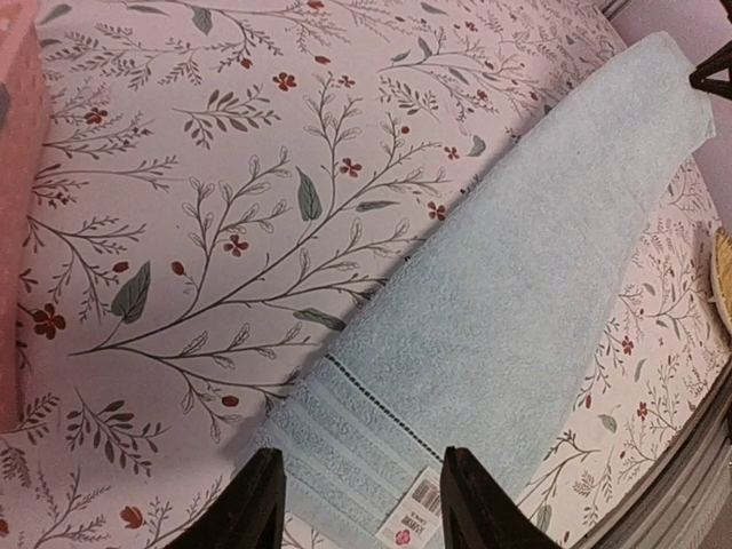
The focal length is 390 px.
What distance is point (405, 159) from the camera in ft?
0.833

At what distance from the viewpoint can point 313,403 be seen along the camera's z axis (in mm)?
186

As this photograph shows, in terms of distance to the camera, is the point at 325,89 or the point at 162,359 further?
the point at 325,89

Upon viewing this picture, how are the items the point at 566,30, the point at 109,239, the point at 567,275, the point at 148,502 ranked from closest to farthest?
the point at 148,502
the point at 109,239
the point at 567,275
the point at 566,30

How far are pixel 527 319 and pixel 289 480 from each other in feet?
0.582

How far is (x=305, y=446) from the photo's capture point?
178 mm

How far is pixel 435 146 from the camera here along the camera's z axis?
26.7 cm

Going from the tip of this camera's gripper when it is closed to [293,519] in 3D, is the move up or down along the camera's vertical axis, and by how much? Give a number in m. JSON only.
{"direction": "down", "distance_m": 0.073}

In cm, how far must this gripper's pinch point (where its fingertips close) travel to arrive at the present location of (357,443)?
9.9

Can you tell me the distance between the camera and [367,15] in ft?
0.966

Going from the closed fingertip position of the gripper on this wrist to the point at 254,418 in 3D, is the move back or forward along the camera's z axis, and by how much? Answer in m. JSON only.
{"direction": "forward", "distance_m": 0.081}

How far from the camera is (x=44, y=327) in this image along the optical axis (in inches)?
5.86

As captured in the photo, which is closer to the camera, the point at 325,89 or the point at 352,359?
the point at 352,359

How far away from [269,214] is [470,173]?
0.150m

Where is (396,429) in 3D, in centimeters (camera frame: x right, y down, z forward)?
(1.8, 8.5, 19.4)

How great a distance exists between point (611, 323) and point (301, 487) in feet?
0.896

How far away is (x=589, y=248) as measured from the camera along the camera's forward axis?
28.4 centimetres

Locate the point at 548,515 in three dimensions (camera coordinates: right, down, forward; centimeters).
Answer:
(12.8, 16.9, 21.0)

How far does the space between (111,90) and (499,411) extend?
31.7 centimetres

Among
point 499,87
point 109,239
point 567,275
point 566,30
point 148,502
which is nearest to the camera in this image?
point 148,502

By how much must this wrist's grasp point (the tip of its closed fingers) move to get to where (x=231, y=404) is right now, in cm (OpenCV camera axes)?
(-6.3, 1.3, 8.0)

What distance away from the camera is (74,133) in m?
0.181

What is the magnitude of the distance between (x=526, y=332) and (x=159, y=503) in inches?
9.32

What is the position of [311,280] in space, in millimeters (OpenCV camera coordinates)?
(-27, 6, 206)

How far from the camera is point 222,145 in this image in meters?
0.212

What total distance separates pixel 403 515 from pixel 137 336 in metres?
0.166

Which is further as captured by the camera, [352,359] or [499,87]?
[499,87]
